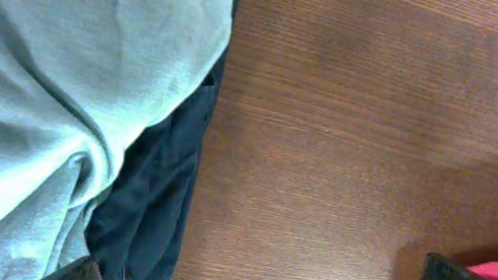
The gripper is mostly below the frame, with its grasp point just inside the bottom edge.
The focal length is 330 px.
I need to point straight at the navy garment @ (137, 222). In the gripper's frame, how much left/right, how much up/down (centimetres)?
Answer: left by 5.7, down by 2.2
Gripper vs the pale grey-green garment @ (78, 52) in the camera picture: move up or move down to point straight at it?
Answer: up
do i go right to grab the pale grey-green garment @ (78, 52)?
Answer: no
